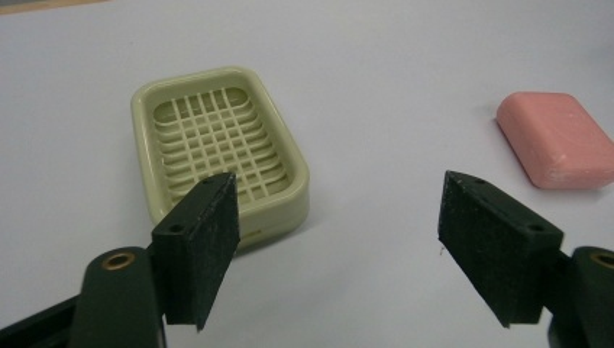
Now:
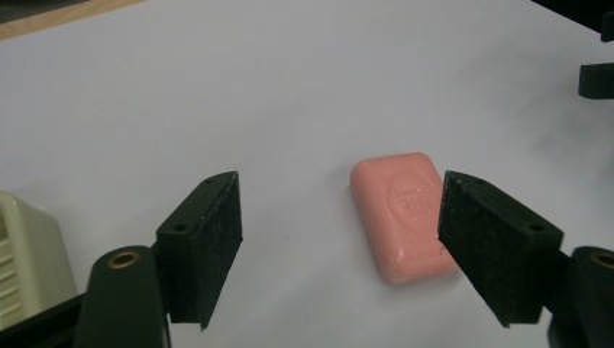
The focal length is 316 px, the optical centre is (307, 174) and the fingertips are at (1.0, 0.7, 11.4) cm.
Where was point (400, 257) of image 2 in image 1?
[562, 158]
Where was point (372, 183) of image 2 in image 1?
[528, 107]
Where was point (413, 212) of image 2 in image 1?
[569, 131]
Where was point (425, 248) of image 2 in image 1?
[585, 154]
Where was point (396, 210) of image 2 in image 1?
[554, 127]
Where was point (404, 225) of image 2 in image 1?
[564, 138]
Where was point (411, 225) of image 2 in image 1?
[571, 139]
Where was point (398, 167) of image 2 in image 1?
[549, 100]
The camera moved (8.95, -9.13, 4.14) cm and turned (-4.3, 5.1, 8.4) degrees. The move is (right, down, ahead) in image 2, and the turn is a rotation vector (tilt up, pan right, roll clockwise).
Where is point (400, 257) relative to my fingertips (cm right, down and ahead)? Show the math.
In image 1: (562, 158)
Lens distortion: small
Without the rotation = (562, 158) rotated by (4.3, -5.1, -8.4) degrees = (515, 103)
Disparity in y = 103 - 257 = -154 px
Pixels from centre = 103 - 174 = -71 px
Depth = (focal length · move down - pixels from centre · move ahead) / disparity = (316 · (-9.13) - (-71) · 4.14) / (-154) = (-2885.08 - (-293.94)) / (-154) = -2591.14 / (-154) = 16.8 cm
Right of the camera = (x - centre x) · depth / focal length = (400 - 307) · 16.8 / 316 = 4.9 cm
Down from the camera = (y - centre y) · depth / focal length = (257 - 174) · 16.8 / 316 = 4.4 cm
Offset = (right, down, depth) - fingertips = (4.9, 4.4, 16.8) - (1.0, 0.7, 11.4) = (3.9, 3.7, 5.4) cm
Between the fingers? no
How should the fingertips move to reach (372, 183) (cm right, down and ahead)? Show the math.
In image 1: (528, 107)
Lens distortion: small
Without the rotation = (528, 107) rotated by (4.3, -5.1, -8.4) degrees = (480, 57)
Disparity in y = 57 - 183 = -126 px
Pixels from centre = 57 - 174 = -117 px
Depth = (focal length · move down - pixels from centre · move ahead) / disparity = (316 · (-9.13) - (-117) · 4.14) / (-126) = (-2885.08 - (-484.38)) / (-126) = -2400.7 / (-126) = 19.1 cm
Right of the camera = (x - centre x) · depth / focal length = (372 - 307) · 19.1 / 316 = 3.9 cm
Down from the camera = (y - centre y) · depth / focal length = (183 - 174) · 19.1 / 316 = 0.5 cm
Offset = (right, down, depth) - fingertips = (3.9, 0.5, 19.1) - (1.0, 0.7, 11.4) = (2.9, -0.2, 7.7) cm
Between the fingers? no
